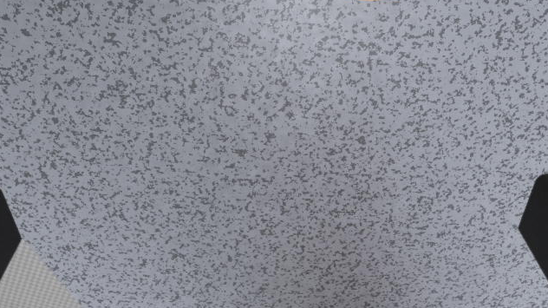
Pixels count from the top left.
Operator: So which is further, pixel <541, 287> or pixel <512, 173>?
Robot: pixel <541, 287>
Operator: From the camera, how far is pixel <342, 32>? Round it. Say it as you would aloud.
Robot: twenty-two centimetres
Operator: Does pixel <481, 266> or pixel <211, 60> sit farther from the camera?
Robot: pixel <481, 266>
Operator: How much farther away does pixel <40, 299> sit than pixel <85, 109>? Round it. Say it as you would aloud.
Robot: one hundred twenty-three centimetres
